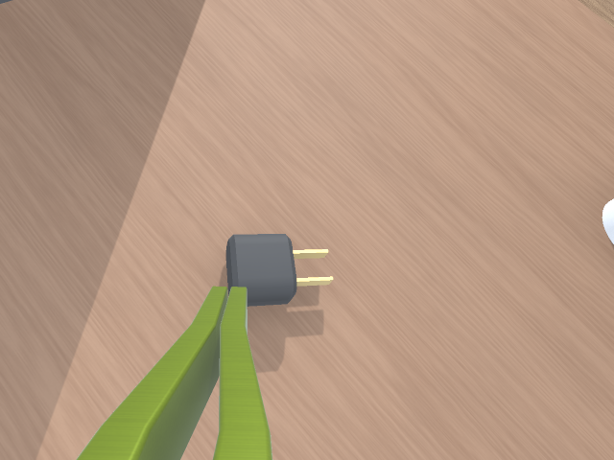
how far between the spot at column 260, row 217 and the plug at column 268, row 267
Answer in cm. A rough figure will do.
4
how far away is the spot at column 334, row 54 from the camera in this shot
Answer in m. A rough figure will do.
0.27
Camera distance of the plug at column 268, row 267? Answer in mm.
172
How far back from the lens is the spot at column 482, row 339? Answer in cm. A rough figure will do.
21
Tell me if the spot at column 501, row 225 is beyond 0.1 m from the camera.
Yes
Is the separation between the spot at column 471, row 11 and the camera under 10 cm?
No
